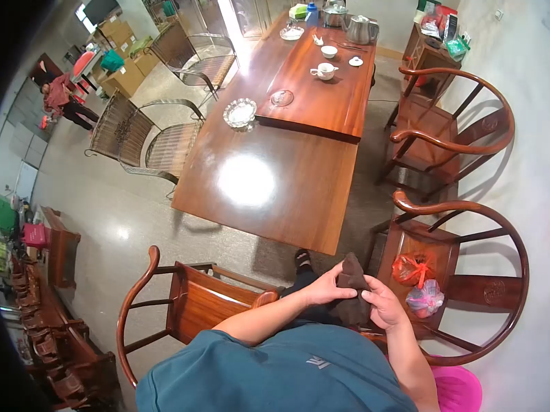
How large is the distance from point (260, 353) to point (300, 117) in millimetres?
815

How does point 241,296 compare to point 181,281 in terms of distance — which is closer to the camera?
point 241,296

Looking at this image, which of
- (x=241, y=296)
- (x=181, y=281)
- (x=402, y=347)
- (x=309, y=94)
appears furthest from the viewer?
(x=181, y=281)

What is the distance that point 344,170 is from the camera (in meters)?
0.76

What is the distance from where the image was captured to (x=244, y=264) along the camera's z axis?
4.914ft

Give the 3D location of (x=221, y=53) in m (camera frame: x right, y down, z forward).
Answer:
(-0.887, -2.211, 2.449)

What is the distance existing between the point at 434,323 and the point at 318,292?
3.021 feet

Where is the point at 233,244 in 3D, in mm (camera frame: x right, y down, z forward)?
(-314, 286, 1571)

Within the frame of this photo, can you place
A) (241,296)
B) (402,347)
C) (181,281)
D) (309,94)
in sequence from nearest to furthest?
(402,347) < (309,94) < (241,296) < (181,281)

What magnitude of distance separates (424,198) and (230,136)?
146.2 centimetres

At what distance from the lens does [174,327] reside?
3.149 ft

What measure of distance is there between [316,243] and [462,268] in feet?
2.91

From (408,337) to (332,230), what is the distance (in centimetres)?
45.5

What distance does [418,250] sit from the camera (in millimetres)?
870

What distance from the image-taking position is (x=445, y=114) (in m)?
1.08

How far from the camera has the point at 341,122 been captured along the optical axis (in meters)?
0.77

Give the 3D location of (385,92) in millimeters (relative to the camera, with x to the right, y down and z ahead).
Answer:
(1108, -1205, 1764)

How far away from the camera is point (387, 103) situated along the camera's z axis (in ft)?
5.77

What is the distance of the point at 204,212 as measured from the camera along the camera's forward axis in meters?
0.85

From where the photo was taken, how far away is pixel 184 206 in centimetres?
85.7

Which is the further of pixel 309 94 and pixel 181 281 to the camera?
pixel 181 281

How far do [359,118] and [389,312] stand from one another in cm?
72.0
